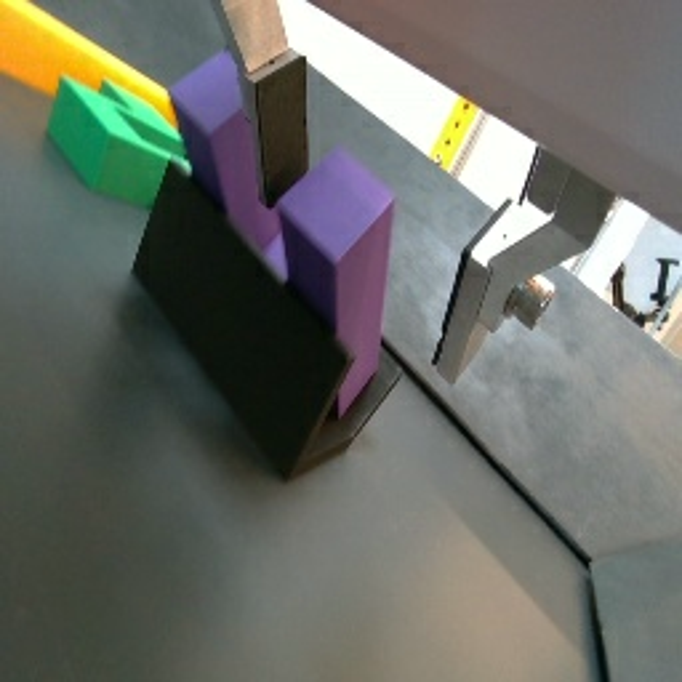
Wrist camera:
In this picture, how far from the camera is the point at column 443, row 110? Approx. 0.591 m.
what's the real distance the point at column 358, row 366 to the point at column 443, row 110 Approx. 0.489 m.
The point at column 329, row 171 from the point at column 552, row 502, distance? Approx. 0.295 m.
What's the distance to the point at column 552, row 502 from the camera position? Approx. 0.337 m.
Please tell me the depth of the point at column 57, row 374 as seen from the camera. Approx. 0.137 m.
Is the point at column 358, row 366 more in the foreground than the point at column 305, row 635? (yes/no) No.
